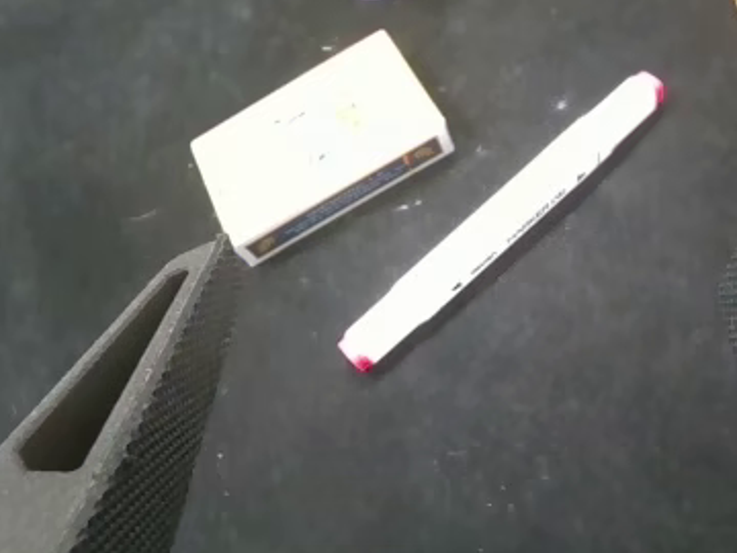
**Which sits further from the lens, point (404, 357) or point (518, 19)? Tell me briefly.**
point (518, 19)

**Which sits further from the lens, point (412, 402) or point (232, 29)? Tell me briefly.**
point (232, 29)

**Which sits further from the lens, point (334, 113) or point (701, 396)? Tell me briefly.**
point (334, 113)

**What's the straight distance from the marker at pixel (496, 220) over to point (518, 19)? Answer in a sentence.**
It's about 10.6 centimetres.

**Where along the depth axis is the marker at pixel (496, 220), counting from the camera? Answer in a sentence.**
The marker at pixel (496, 220) sits about 23.2 centimetres away.

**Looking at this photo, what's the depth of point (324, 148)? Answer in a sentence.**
The camera is 26.6 centimetres from point (324, 148).

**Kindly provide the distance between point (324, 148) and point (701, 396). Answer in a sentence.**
My estimate is 16.4 centimetres.

